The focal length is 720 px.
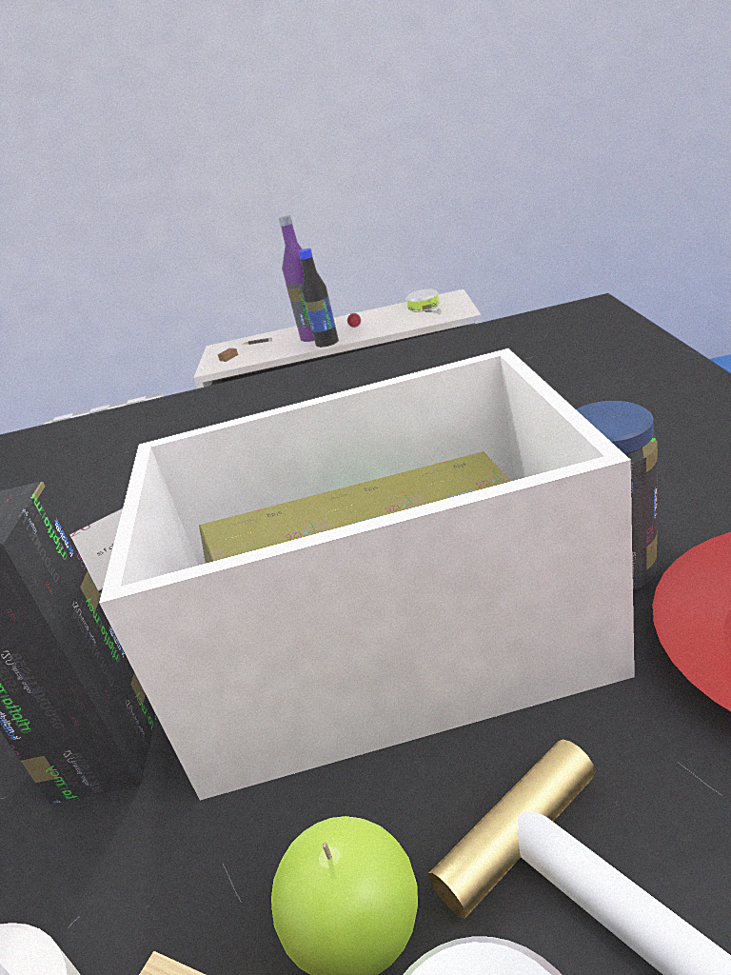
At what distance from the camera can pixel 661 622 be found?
490 millimetres

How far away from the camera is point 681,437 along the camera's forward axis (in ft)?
2.38

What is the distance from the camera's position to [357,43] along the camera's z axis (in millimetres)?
2302

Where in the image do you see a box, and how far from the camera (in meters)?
(63, 661), 0.428 meters

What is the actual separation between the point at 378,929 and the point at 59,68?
2.68 metres

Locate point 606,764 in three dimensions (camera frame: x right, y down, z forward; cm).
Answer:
(14.5, 16.7, 43.2)

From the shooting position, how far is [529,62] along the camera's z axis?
2.36m

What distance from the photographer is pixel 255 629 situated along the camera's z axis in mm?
410

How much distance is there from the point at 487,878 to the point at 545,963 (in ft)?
0.40

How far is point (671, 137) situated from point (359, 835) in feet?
9.09

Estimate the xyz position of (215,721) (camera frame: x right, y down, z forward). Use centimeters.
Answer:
(-9.2, 14.3, 43.8)

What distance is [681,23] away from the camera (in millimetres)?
2328

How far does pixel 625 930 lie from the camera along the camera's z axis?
33.5cm

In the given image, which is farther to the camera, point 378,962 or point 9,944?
point 9,944

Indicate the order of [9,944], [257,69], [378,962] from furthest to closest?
1. [257,69]
2. [9,944]
3. [378,962]

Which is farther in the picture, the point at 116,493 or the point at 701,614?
the point at 116,493

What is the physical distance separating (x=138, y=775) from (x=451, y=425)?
0.35 meters

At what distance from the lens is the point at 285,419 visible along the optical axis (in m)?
0.56
